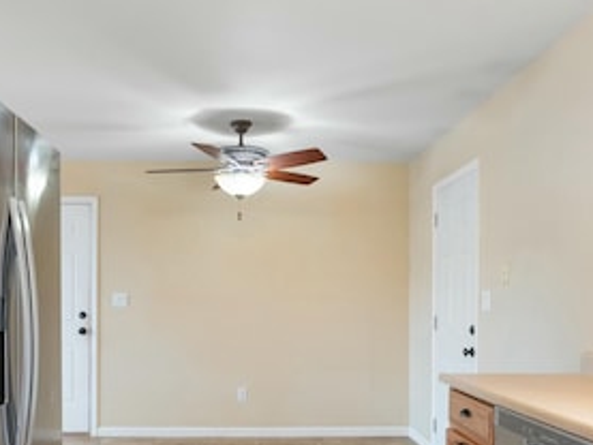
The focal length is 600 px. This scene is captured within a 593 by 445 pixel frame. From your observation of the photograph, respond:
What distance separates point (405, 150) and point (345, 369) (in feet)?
6.18

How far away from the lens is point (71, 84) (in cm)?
333

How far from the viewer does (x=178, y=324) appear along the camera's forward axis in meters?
5.06

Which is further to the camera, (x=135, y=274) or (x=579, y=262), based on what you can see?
(x=135, y=274)

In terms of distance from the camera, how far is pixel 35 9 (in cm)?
252

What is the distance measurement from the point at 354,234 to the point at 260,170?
1.63 metres

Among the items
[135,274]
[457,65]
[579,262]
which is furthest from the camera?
[135,274]

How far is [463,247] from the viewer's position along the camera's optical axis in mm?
4116

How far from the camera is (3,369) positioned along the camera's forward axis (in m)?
1.73

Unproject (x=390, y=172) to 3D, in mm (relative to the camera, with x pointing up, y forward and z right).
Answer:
(401, 5402, 795)

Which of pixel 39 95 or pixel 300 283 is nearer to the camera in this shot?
pixel 39 95

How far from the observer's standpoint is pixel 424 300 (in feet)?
15.9

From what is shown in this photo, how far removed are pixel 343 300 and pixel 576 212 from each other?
2.78 m

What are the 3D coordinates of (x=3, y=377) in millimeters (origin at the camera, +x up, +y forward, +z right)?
(-470, 1723, -888)

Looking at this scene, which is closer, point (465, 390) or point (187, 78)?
point (465, 390)

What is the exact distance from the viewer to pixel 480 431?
2.02 meters

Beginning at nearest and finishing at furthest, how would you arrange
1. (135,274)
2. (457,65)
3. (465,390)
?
(465,390), (457,65), (135,274)

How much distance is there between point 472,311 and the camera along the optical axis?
3.88 metres

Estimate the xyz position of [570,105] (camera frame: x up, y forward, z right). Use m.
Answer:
(0.48, 2.78, 1.16)

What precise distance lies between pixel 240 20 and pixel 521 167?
62.6 inches

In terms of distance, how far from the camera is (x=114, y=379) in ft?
16.3

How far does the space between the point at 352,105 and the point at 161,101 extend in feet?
3.74

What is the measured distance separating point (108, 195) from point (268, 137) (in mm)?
1608
